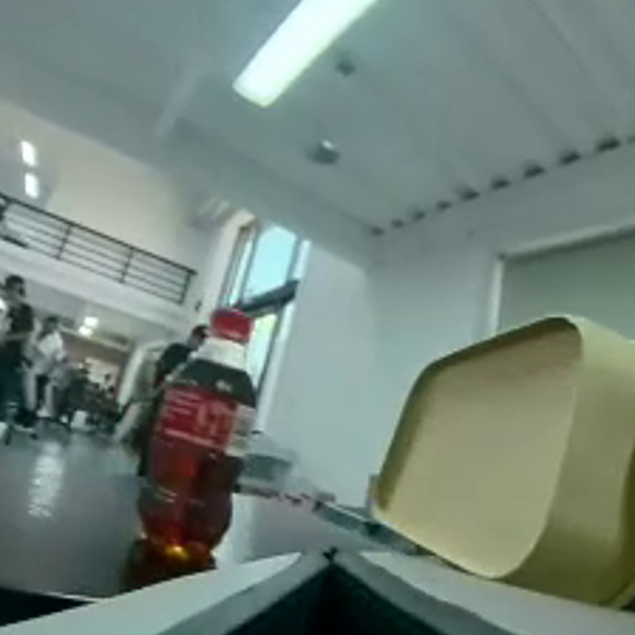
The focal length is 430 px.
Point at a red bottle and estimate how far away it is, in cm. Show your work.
Position in the image: (208, 398)
Endpoints: (157, 424), (245, 446)
Span in the image = sqrt((245 - 157)^2 + (446 - 424)^2) = 91 px
True span: about 5.8 cm
Distance from the camera = focal length * true span / span in the image = 430 * 5.8 / 91 = 27.4 cm
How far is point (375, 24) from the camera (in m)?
1.65
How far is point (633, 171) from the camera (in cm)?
182.7
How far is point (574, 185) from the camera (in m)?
2.12
